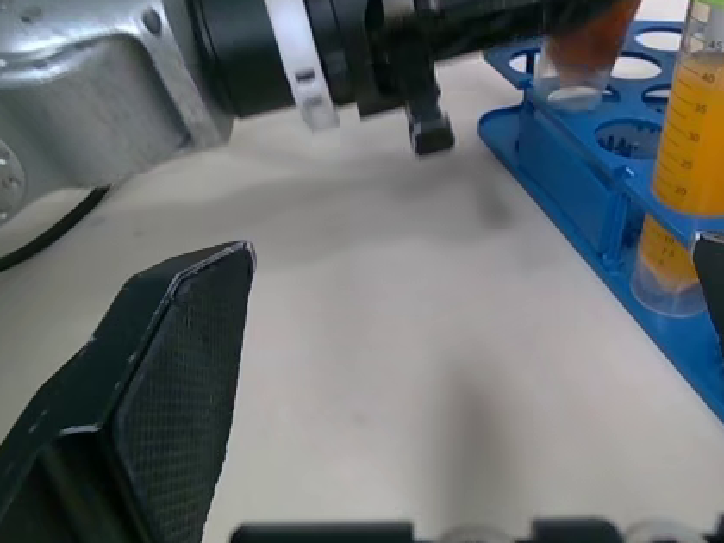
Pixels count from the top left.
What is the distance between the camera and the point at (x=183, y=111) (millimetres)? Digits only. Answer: 210
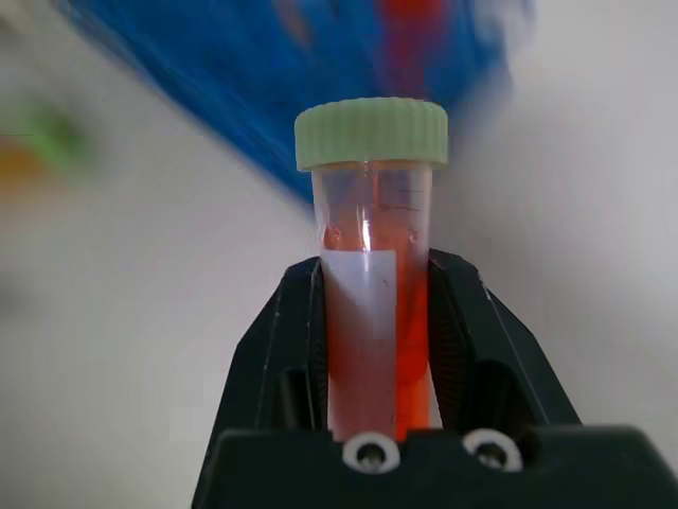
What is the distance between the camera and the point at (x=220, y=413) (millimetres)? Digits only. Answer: 60
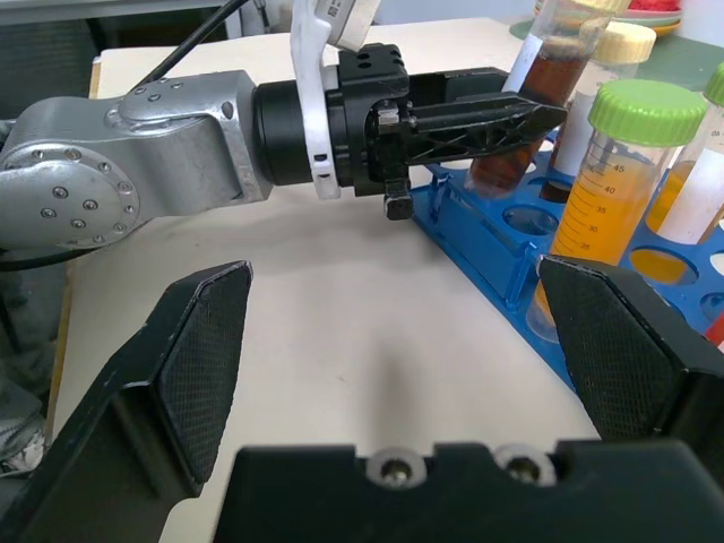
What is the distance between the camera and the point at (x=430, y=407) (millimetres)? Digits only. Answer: 200
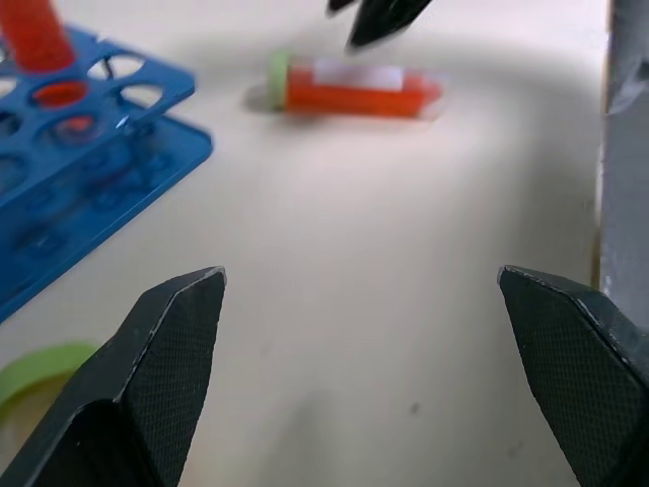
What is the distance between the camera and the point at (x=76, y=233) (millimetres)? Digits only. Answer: 190
